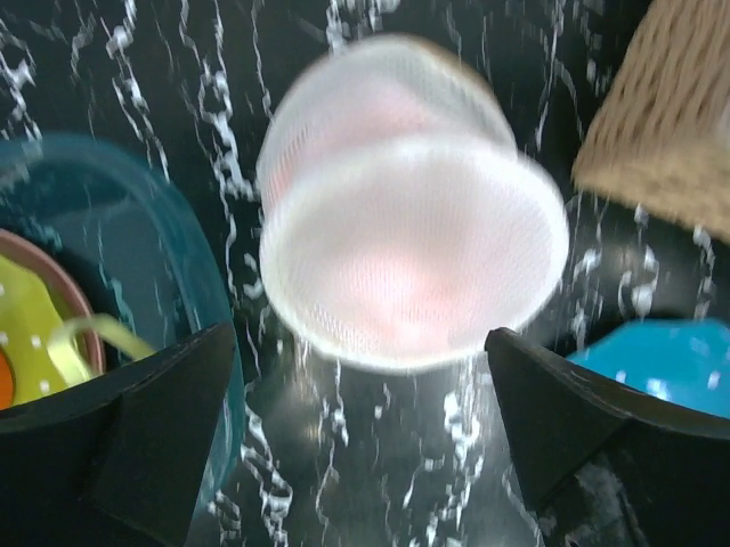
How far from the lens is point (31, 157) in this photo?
25.4cm

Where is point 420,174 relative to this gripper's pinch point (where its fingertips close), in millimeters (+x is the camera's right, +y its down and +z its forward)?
(26, -65, 49)

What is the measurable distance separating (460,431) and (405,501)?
0.240 ft

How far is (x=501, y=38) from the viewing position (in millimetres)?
305

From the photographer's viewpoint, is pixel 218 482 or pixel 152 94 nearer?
pixel 218 482

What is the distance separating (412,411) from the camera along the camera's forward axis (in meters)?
0.340

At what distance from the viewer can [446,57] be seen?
0.308 m

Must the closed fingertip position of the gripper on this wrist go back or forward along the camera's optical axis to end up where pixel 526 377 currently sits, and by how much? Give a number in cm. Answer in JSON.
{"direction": "back", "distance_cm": 3.6}

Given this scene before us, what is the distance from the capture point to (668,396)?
1.034 feet

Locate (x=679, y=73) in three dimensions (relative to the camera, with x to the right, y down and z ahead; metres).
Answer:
(0.151, -0.098, 0.212)

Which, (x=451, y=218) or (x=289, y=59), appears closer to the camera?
(x=451, y=218)

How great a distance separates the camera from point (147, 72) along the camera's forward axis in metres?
0.324

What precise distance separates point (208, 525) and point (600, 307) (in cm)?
35.5

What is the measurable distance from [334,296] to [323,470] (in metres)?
0.173

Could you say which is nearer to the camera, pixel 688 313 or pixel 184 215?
pixel 184 215

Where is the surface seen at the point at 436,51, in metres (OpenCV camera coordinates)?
(0.048, -0.156, 0.305)

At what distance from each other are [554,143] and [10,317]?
16.43 inches

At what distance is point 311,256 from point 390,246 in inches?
1.63

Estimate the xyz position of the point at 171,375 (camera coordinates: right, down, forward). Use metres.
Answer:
(-0.045, 0.023, 0.103)

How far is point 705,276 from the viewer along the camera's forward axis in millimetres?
313

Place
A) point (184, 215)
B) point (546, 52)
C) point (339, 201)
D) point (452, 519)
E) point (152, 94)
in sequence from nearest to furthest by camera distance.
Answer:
point (339, 201) < point (184, 215) < point (546, 52) < point (152, 94) < point (452, 519)

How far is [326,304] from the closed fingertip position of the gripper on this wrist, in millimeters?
109

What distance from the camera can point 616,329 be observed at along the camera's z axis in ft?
1.056

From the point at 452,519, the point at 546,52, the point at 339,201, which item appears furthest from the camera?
the point at 452,519

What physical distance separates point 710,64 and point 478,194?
0.352 ft

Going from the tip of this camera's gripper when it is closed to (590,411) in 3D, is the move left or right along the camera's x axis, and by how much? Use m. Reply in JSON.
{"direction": "right", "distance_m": 0.044}

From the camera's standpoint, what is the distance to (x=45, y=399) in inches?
3.26
